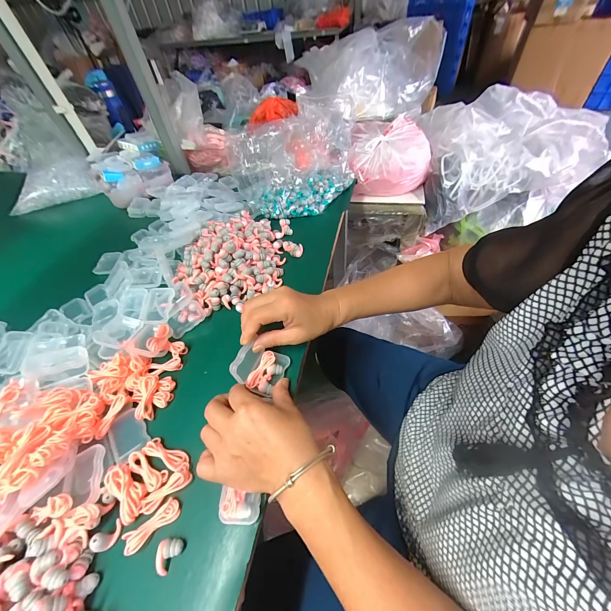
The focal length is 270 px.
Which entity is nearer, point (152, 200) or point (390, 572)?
point (390, 572)

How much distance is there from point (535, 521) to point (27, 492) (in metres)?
0.389

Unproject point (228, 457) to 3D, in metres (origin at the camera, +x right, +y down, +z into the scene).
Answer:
(-0.067, 0.131, 0.238)

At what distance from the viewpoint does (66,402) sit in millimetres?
292

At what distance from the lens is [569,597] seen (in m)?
0.150

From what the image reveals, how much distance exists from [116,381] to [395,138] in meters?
0.744

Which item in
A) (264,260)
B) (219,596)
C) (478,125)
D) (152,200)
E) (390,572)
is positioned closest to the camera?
(390,572)

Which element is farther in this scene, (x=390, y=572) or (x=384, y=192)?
(x=384, y=192)

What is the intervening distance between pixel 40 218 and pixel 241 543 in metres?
0.905

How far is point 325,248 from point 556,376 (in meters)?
0.506

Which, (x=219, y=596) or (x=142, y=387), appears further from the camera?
(x=142, y=387)

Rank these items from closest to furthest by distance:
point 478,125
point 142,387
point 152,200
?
point 142,387 → point 152,200 → point 478,125

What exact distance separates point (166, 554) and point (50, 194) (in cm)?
83.7

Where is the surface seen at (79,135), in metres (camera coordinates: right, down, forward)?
(-0.607, -0.459, 0.740)

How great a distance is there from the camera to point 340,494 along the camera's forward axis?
0.220 metres

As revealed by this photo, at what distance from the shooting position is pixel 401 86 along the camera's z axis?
0.837 meters

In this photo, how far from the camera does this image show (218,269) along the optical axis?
42.1 cm

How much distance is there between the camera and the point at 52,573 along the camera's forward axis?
0.215m

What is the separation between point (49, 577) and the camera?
0.213 meters

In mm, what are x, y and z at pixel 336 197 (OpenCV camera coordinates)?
(68, -236, 602)

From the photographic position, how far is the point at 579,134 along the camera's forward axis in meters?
0.732

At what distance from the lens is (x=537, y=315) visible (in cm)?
23.6

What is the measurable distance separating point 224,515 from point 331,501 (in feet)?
0.327
